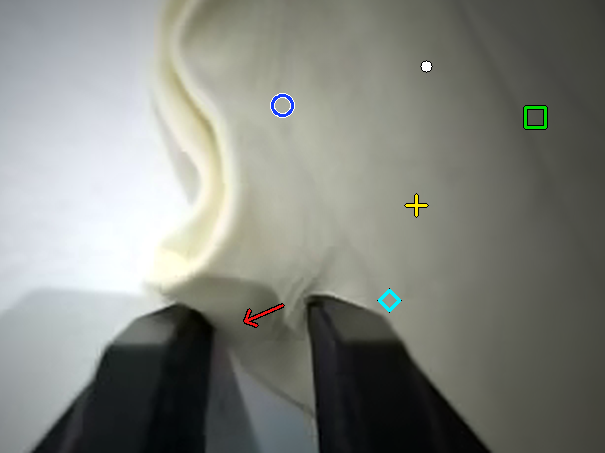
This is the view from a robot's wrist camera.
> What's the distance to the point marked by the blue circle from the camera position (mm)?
111 millimetres
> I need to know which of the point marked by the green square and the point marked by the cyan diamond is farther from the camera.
the point marked by the green square
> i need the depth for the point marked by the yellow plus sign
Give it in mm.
122 millimetres
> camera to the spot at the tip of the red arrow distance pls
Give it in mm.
93 millimetres
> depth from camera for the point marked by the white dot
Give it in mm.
128 millimetres
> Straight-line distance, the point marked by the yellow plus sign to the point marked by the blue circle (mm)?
33 millimetres
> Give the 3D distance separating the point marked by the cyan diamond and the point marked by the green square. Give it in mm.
69 millimetres
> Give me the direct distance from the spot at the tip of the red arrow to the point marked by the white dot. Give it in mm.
69 millimetres
